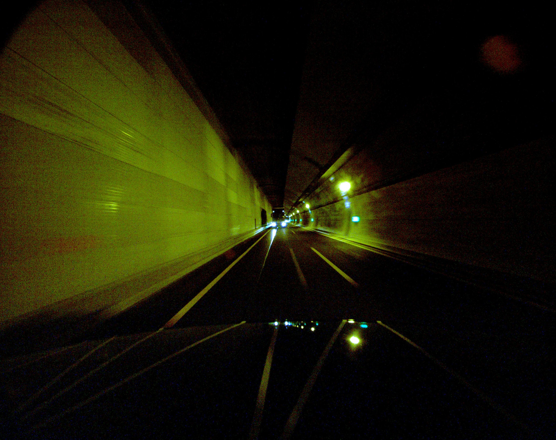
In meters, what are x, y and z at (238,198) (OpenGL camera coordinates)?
(-3.73, 2.17, -18.04)

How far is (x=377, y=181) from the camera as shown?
10.4m

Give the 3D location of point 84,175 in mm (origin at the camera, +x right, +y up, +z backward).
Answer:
(-3792, 903, -3803)

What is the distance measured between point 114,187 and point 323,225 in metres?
23.2

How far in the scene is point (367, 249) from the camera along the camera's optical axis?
9956 mm

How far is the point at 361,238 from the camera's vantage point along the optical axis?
13076 mm

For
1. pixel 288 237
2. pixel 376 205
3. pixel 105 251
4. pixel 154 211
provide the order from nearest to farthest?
pixel 105 251 → pixel 154 211 → pixel 376 205 → pixel 288 237

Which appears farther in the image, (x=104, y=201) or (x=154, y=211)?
(x=154, y=211)

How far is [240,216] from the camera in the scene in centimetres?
1846

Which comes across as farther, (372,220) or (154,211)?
(372,220)

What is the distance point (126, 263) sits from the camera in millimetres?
4664

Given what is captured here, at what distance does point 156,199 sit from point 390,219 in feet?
33.9

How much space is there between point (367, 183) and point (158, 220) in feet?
35.2

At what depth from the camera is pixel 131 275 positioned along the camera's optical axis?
15.8ft

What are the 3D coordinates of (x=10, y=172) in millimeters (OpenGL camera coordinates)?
(-3787, 692, -2752)

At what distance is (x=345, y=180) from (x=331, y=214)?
8.11m

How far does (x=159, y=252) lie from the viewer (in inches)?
236

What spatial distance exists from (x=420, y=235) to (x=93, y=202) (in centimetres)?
1020

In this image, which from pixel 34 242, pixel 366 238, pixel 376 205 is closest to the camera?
pixel 34 242

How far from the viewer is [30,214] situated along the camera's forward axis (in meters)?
2.94

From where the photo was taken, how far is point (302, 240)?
14715mm

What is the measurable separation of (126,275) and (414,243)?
9801 millimetres

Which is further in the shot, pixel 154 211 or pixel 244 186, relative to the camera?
pixel 244 186
